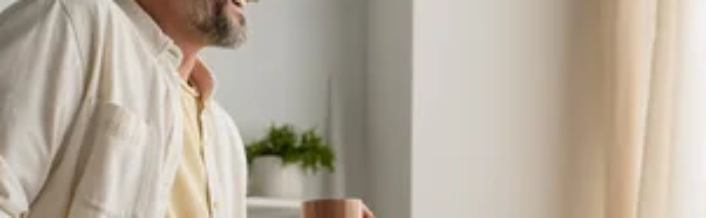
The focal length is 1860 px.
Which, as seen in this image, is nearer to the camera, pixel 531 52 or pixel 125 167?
pixel 125 167

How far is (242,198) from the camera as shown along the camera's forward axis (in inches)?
91.3

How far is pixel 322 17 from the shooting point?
12.8ft

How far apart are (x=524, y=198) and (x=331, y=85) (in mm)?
499

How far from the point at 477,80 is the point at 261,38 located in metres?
0.48

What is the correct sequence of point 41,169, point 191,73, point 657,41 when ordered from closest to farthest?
point 41,169, point 191,73, point 657,41

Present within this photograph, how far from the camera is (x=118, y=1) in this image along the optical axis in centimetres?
222

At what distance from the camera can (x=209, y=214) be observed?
6.99 feet

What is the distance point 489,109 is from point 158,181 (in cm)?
171

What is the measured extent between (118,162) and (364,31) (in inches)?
78.3

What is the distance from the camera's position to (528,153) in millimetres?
3657

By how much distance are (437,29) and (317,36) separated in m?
0.34

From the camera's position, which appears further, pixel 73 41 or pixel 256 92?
pixel 256 92

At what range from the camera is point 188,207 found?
6.93ft

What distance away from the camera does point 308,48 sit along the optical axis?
3.87 metres

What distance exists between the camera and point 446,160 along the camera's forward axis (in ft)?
11.8

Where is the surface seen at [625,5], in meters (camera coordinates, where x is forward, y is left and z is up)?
(3.62, -0.53, 0.20)

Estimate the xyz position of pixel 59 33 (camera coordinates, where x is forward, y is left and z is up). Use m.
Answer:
(1.95, 0.31, 0.08)

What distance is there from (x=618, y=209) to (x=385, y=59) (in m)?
0.57

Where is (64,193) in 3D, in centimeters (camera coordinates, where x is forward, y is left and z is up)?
(195, 30, -9)

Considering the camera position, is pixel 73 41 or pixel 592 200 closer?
pixel 73 41

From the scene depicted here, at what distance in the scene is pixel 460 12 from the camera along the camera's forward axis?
3.66m

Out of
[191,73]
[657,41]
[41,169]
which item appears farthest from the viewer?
[657,41]
